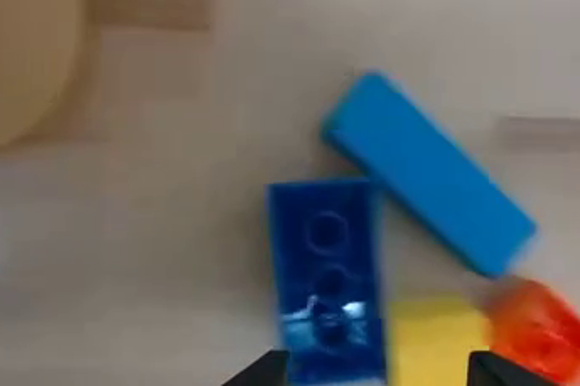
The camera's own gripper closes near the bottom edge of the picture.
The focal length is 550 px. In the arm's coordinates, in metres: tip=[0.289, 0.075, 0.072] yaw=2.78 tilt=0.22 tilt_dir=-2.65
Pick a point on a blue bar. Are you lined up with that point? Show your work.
Blue bar: at (429, 172)
Where the gripper would land: (337, 304)
Gap right in the image ≈ 0.030 m
Gap up in the image ≈ 0.039 m
Image right, in the arm's axes = (cos(yaw), sin(yaw)) = (cos(2.78), sin(2.78)) = (-0.935, 0.354)
Image up, in the arm's axes = (-sin(yaw), cos(yaw)) = (-0.354, -0.935)
Move = gap right × image right + gap up × image up = 0.030 × (-0.935, 0.354) + 0.039 × (-0.354, -0.935) = (-0.042, -0.026) m
Goal = tip + move = (0.289, 0.075) + (-0.042, -0.026) = (0.247, 0.049) m
Distance to move = √((-0.042)² + (-0.026)²) = 0.049 m
Lined up (within 0.02 m)? 0.049 ≥ 0.02, so no
